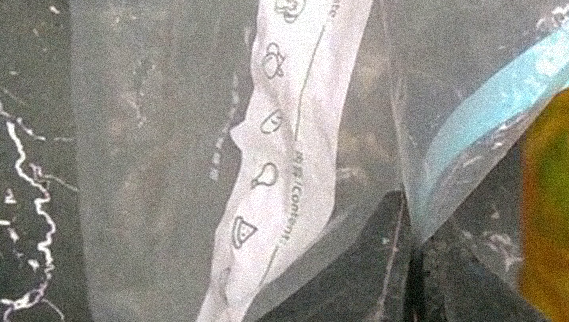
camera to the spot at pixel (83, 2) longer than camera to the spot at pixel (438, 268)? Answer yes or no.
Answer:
yes
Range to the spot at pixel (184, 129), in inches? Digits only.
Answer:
12.5
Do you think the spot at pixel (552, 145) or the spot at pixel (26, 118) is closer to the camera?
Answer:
spot at pixel (552, 145)
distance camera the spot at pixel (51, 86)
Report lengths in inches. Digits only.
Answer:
12.6
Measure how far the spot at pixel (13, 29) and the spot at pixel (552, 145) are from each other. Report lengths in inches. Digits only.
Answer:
10.0
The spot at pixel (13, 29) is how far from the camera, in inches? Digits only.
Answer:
12.7
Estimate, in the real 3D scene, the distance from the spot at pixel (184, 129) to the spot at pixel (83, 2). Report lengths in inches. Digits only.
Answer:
2.9
